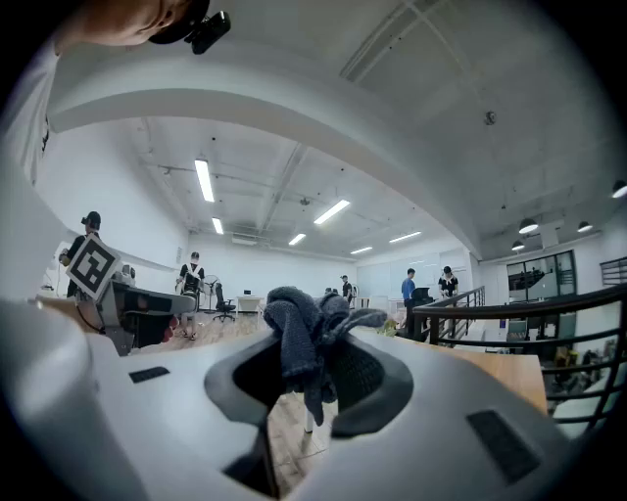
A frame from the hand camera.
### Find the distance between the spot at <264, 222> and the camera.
Approximately 4.62 m

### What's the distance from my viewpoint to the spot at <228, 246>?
Approximately 5.12 m

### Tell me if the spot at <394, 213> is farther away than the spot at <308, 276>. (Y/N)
N

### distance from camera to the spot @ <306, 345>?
Approximately 0.08 m

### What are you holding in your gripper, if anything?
A dark blue-grey cloth item

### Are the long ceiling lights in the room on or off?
They are on

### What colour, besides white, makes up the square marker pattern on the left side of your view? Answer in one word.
Black

